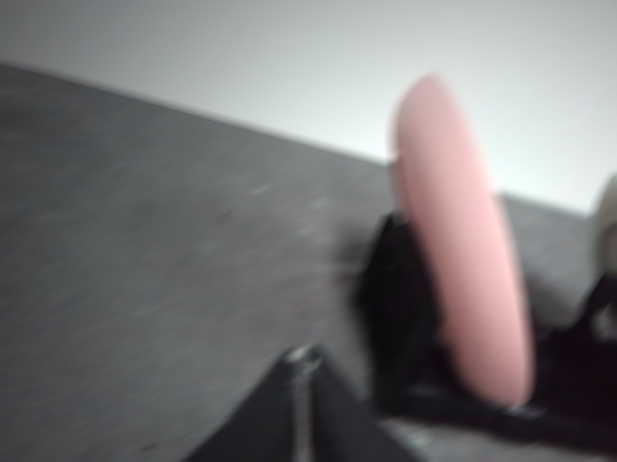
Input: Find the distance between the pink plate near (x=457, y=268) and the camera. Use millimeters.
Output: 242
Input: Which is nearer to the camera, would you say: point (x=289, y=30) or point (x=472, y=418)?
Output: point (x=472, y=418)
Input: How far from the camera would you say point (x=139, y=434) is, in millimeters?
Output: 255
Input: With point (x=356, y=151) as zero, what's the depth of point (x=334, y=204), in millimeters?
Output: -174
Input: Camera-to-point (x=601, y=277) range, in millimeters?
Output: 403
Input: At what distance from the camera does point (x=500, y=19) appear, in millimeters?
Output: 666
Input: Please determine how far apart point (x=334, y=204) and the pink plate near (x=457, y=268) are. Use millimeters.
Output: 331
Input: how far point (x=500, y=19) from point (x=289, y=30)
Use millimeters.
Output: 263
